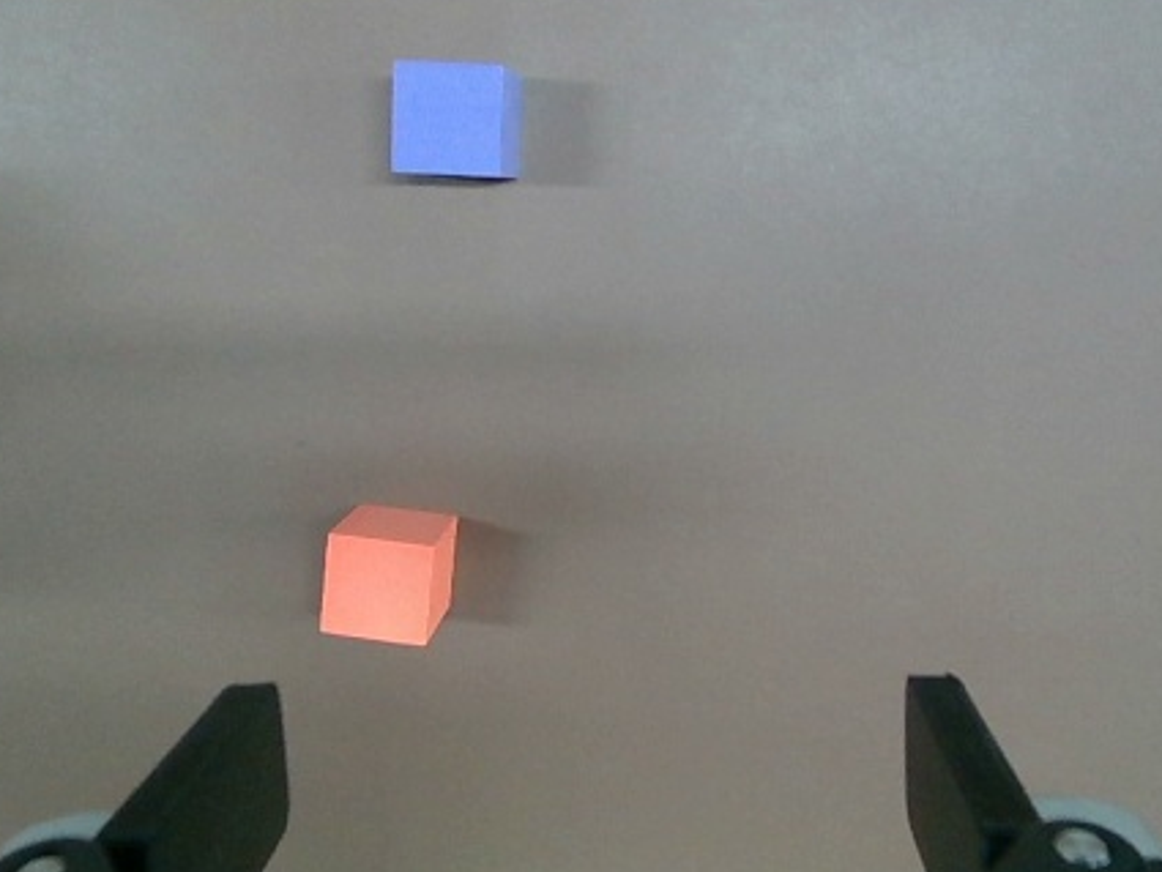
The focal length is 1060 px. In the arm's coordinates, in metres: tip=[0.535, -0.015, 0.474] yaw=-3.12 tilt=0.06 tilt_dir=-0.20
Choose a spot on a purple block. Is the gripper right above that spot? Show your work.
Purple block: pixel (452, 116)
Spot straight below the gripper: (684, 330)
Offset right in the image ≈ -0.120 m
Offset up in the image ≈ 0.125 m
Image right, in the arm's axes = (cos(yaw), sin(yaw)) = (cos(-3.12), sin(-3.12)) = (-1.000, -0.022)
Image up, in the arm's axes = (-sin(yaw), cos(yaw)) = (0.022, -1.000)
Move = offset right × image right + offset up × image up = -0.120 × (-1.000, -0.022) + 0.125 × (0.022, -1.000) = (0.123, -0.122) m
Goal = tip + move = (0.535, -0.015) + (0.123, -0.122) = (0.658, -0.137) m
Length of the move = √(0.123² + (-0.122)²) = 0.173 m
Lined up (within 0.02 m)? 0.173 ≥ 0.02, so no
